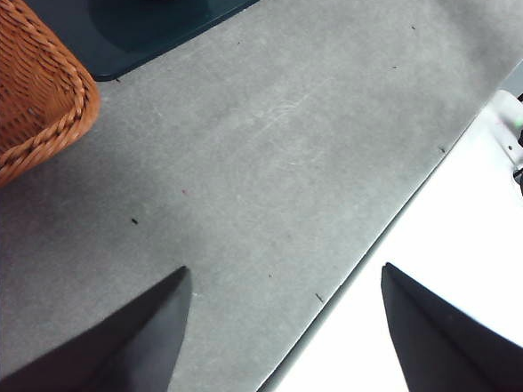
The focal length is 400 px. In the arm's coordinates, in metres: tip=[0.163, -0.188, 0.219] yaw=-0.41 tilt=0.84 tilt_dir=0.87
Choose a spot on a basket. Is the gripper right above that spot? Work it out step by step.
Basket: at (46, 93)
Where the gripper would land: (207, 331)
Error right in the image ≈ -0.129 m
Error up in the image ≈ 0.152 m
Image right, in the arm's axes = (cos(yaw), sin(yaw)) = (cos(-0.41), sin(-0.41)) = (0.917, -0.399)
Image up, in the arm's axes = (-sin(yaw), cos(yaw)) = (0.399, 0.917)
Move = error right × image right + error up × image up = -0.129 × (0.917, -0.399) + 0.152 × (0.399, 0.917) = (-0.058, 0.191) m
Goal = tip + move = (0.163, -0.188) + (-0.058, 0.191) = (0.105, 0.003) m
Length of the move = √((-0.058)² + 0.191²) = 0.200 m
Lined up (within 0.02 m)? 0.200 ≥ 0.02, so no
